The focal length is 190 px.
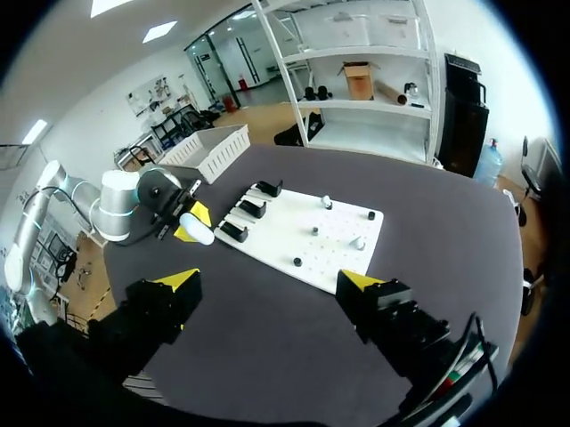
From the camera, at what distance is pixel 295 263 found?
0.885ft

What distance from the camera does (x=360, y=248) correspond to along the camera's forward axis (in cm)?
25.4

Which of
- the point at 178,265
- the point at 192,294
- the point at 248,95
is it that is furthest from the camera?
the point at 248,95

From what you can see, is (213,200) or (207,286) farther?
(213,200)

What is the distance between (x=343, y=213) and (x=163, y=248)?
16.55 inches

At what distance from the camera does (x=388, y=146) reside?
1.323 m

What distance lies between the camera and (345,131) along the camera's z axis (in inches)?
65.60

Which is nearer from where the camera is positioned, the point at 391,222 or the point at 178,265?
the point at 391,222

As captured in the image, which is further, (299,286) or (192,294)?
(299,286)

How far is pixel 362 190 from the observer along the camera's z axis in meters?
0.344

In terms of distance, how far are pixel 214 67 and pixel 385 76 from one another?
4.106m

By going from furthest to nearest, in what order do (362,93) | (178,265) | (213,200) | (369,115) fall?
(369,115) → (362,93) → (213,200) → (178,265)

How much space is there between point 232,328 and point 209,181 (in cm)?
41.4

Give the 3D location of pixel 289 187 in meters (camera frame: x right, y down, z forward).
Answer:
(0.034, -0.045, 0.420)

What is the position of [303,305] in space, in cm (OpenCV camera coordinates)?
(4.1, 13.9, 23.8)

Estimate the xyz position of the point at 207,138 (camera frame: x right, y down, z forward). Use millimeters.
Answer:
(-291, -305, 758)

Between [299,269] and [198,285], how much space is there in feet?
0.655

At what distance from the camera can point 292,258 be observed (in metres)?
0.289

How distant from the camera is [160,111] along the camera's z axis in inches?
142.58

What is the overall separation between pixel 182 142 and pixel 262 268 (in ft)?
2.281

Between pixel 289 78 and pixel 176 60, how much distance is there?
4324mm

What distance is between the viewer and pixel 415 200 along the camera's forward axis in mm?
284

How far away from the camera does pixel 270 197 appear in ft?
1.311
